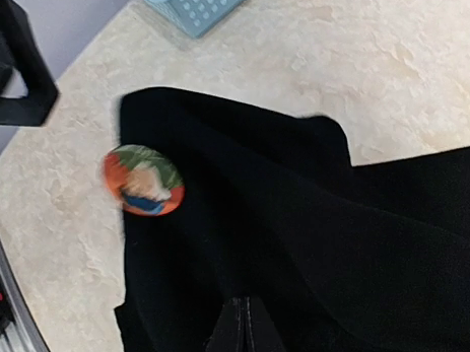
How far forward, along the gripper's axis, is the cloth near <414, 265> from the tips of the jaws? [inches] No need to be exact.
I'd say 4 in.

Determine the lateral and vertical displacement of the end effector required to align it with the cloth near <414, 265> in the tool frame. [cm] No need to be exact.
The gripper should go 13 cm right and 10 cm down.

